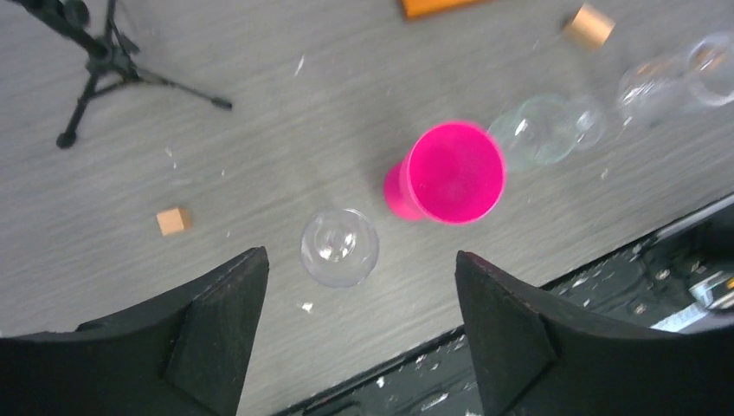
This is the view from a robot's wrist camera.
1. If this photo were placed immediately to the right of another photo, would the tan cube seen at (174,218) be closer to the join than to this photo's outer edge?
yes
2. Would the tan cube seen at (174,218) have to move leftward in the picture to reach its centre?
no
